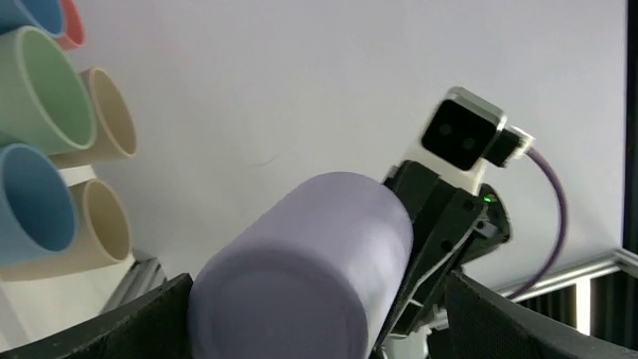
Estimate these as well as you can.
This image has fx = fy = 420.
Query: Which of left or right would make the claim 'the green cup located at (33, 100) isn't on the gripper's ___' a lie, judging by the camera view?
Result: Left
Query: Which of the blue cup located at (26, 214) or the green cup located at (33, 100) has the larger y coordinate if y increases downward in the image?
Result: The blue cup
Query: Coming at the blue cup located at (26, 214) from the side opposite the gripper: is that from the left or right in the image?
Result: Left
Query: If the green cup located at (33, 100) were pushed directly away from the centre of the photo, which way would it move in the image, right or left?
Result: Left
